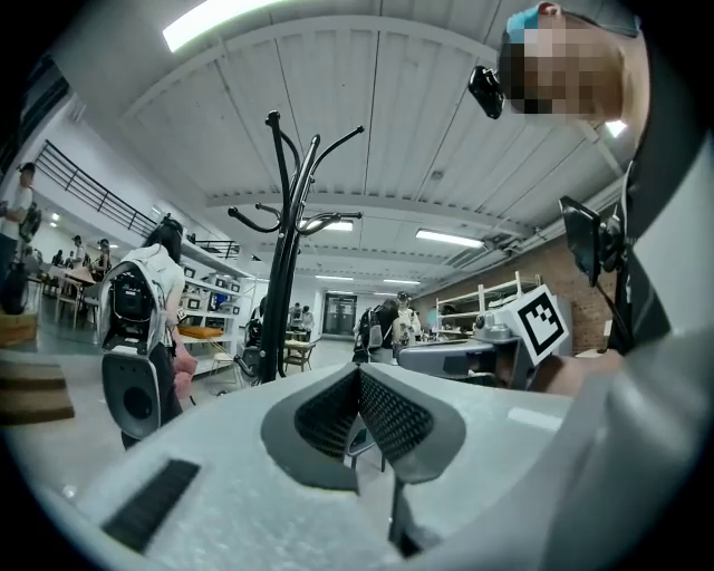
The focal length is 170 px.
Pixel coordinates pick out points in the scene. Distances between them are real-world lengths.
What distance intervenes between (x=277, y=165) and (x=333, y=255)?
2.380 meters

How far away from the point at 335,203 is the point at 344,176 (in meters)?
0.387

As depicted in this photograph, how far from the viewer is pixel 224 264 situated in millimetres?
2368

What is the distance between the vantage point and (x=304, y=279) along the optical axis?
15.238 feet

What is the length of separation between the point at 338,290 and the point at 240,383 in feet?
10.522

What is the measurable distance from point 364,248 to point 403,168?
7.168 ft

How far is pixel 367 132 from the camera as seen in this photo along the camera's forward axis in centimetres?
133.0

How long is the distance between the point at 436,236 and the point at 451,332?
2.738 meters

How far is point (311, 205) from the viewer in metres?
2.239

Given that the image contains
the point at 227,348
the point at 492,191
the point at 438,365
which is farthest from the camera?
the point at 227,348

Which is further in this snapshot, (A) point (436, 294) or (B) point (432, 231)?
(A) point (436, 294)

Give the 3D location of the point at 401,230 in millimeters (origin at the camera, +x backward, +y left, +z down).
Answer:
(-2989, -815, -962)

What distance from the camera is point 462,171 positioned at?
1617mm

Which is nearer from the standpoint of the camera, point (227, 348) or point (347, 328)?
point (227, 348)

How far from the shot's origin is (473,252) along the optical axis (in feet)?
10.539

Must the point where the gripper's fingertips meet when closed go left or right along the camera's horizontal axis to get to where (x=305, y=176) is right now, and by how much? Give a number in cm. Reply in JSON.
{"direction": "left", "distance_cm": 14.5}

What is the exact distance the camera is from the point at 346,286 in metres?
4.750

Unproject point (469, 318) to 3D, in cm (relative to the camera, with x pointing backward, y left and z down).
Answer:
(-364.9, -275.3, 89.4)

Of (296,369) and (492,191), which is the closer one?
(492,191)

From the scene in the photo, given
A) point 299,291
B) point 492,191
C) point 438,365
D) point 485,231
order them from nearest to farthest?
point 438,365, point 492,191, point 485,231, point 299,291

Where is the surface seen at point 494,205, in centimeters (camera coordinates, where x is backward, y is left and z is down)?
(-203.4, -211.8, -117.7)

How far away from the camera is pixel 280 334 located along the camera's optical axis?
0.323 metres

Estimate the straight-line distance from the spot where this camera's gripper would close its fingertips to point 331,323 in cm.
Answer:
476.8

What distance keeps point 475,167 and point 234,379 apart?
451.6cm

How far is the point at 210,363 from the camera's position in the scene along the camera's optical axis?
1979 mm

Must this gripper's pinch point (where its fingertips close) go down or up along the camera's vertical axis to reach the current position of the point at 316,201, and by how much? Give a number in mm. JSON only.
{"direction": "up", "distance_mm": 1186}

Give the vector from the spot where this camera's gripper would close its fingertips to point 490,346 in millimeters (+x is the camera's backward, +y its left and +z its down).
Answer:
(-30, -128, 12)
